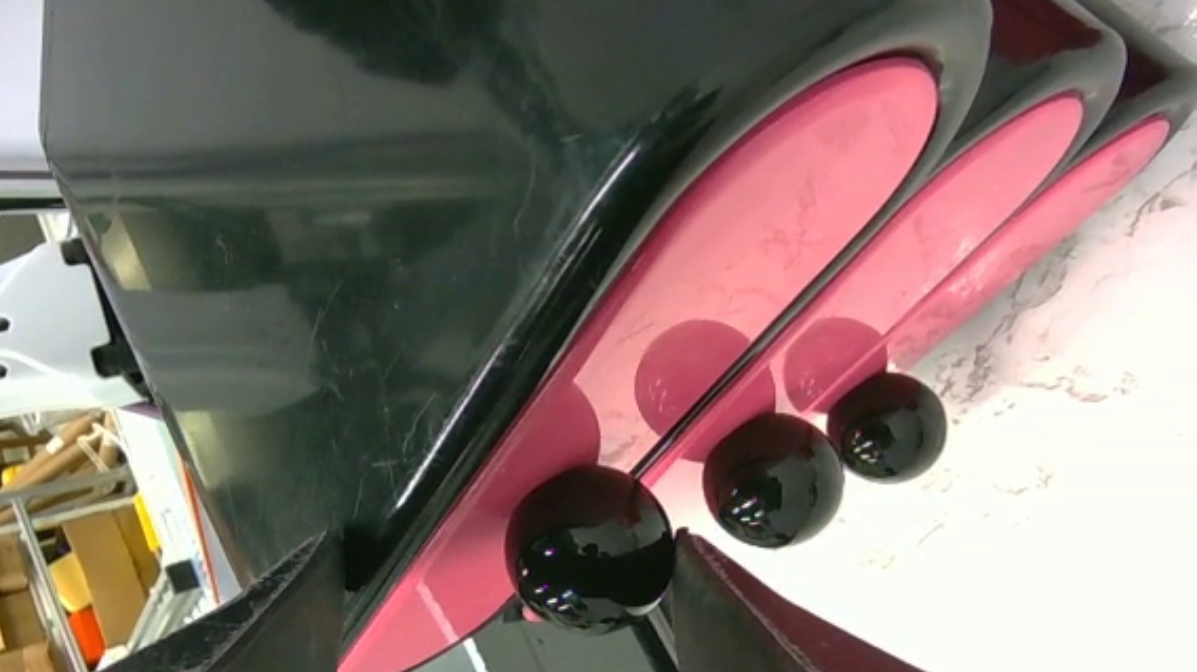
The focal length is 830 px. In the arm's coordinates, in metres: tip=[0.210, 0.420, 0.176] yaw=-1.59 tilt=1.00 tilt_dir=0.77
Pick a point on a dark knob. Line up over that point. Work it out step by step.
Dark knob: pixel (591, 536)
Where the gripper would land: (508, 552)
Offset right in the image ≈ 0.017 m
Offset up in the image ≈ 0.007 m
Image right, in the arm's axes = (cos(yaw), sin(yaw)) = (cos(-1.59), sin(-1.59)) = (-0.019, -1.000)
Image up, in the arm's axes = (-sin(yaw), cos(yaw)) = (1.000, -0.019)
Move = offset right * image right + offset up * image up = 0.017 * (-0.019, -1.000) + 0.007 * (1.000, -0.019) = (0.007, -0.017) m
New position = tip + move = (0.210, 0.420) + (0.007, -0.017) = (0.217, 0.403) m
Length of the move = sqrt(0.007^2 + (-0.017)^2) = 0.018 m
Lined up to begin with (within 0.02 m)? 0.018 < 0.02, so yes
